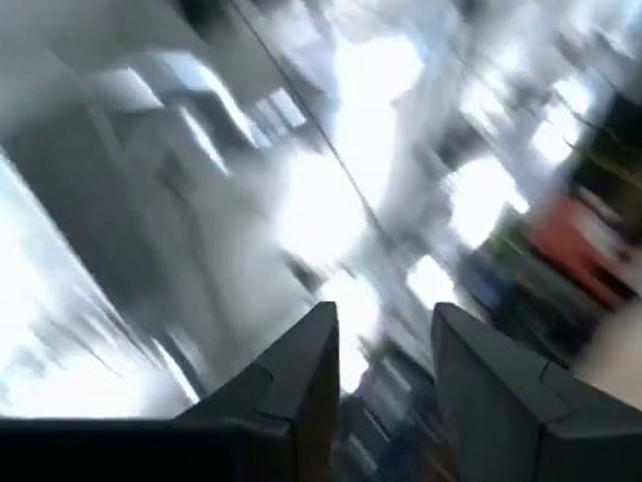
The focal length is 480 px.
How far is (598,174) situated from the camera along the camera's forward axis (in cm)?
234.2

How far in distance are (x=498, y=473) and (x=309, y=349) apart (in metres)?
0.036

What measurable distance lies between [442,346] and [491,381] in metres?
0.024

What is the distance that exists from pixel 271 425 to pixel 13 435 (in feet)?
0.089

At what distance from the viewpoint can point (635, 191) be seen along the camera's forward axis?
2.272m

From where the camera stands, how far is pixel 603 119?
7.354ft

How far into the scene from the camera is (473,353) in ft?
0.267

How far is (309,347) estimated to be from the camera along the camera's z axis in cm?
8.0

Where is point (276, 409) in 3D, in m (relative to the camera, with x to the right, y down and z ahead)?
(-0.006, 0.021, 0.061)

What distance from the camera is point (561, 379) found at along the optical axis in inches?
2.62

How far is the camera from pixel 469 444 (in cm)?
8.5

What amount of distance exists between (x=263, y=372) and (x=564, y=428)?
0.041m

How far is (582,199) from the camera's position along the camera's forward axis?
7.996 feet

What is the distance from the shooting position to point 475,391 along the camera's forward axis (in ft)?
0.267

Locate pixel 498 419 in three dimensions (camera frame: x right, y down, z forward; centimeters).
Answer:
(2.8, 2.8, 7.3)

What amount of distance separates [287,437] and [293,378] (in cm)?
1.3

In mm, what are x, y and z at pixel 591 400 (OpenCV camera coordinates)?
(35, 21, 61)

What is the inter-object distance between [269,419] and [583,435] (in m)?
0.036
